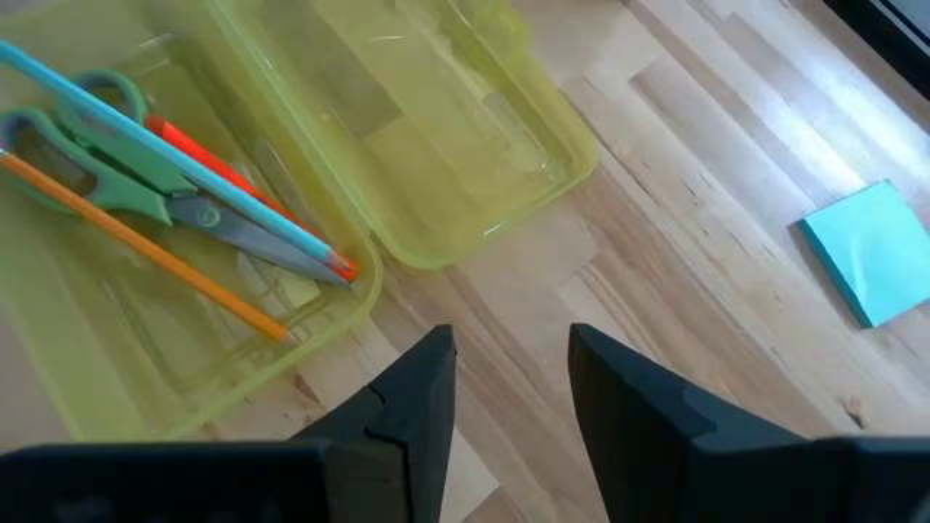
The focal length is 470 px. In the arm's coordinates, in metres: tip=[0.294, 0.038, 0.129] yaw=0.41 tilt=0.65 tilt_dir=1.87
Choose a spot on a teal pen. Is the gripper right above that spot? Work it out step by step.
Teal pen: pixel (211, 182)
Spot straight below the gripper: (469, 374)
Offset right in the image ≈ -0.131 m
Offset up in the image ≈ 0.088 m
Image right, in the arm's axes = (cos(yaw), sin(yaw)) = (cos(0.41), sin(0.41)) = (0.917, 0.399)
Image up, in the arm's axes = (-sin(yaw), cos(yaw)) = (-0.399, 0.917)
Move = offset right · image right + offset up · image up = -0.131 · (0.917, 0.399) + 0.088 · (-0.399, 0.917) = (-0.155, 0.028) m
New position = tip + move = (0.294, 0.038) + (-0.155, 0.028) = (0.139, 0.066) m
Distance to move = √((-0.155)² + 0.028²) = 0.158 m
Lined up (within 0.02 m)? 0.158 ≥ 0.02, so no
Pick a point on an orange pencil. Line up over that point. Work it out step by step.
Orange pencil: pixel (55, 191)
Spot straight below the gripper: (469, 374)
Offset right in the image ≈ -0.207 m
Offset up in the image ≈ 0.083 m
Image right, in the arm's axes = (cos(yaw), sin(yaw)) = (cos(0.41), sin(0.41)) = (0.917, 0.399)
Image up, in the arm's axes = (-sin(yaw), cos(yaw)) = (-0.399, 0.917)
Move = offset right · image right + offset up · image up = -0.207 · (0.917, 0.399) + 0.083 · (-0.399, 0.917) = (-0.223, -0.006) m
New position = tip + move = (0.294, 0.038) + (-0.223, -0.006) = (0.071, 0.032) m
Distance to move = √((-0.223)² + (-0.006)²) = 0.223 m
Lined up to begin with (within 0.02 m)? 0.223 ≥ 0.02, so no
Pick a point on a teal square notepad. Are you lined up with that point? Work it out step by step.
Teal square notepad: pixel (866, 233)
Spot straight below the gripper: (469, 374)
Offset right in the image ≈ 0.251 m
Offset up in the image ≈ 0.089 m
Image right, in the arm's axes = (cos(yaw), sin(yaw)) = (cos(0.41), sin(0.41)) = (0.917, 0.399)
Image up, in the arm's axes = (-sin(yaw), cos(yaw)) = (-0.399, 0.917)
Move = offset right · image right + offset up · image up = 0.251 · (0.917, 0.399) + 0.089 · (-0.399, 0.917) = (0.195, 0.182) m
New position = tip + move = (0.294, 0.038) + (0.195, 0.182) = (0.489, 0.220) m
Distance to move = √(0.195² + 0.182²) = 0.267 m
Lined up (within 0.02 m)? 0.267 ≥ 0.02, so no
